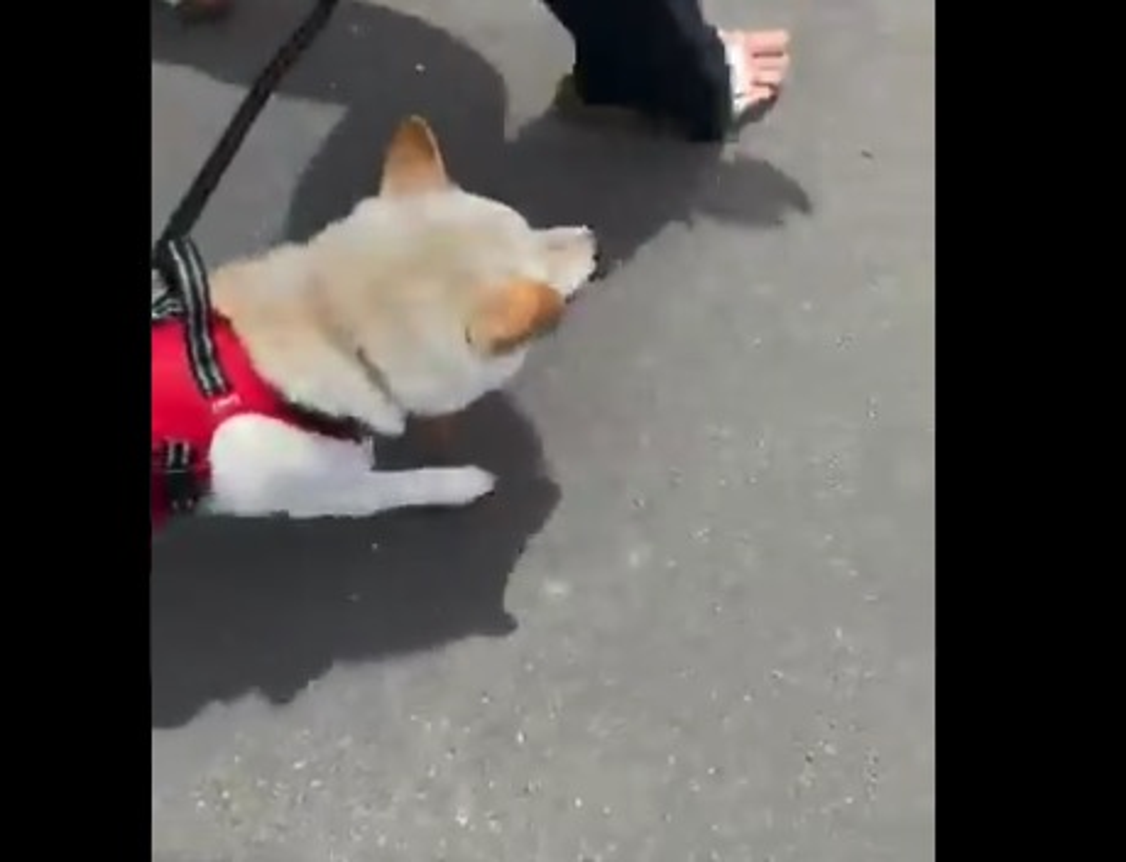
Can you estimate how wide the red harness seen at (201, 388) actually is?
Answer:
Approx. 0.21 m
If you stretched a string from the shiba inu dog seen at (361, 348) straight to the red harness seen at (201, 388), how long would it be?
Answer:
Approx. 0.13 m
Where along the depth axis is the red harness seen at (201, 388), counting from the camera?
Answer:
Approx. 1.86 m
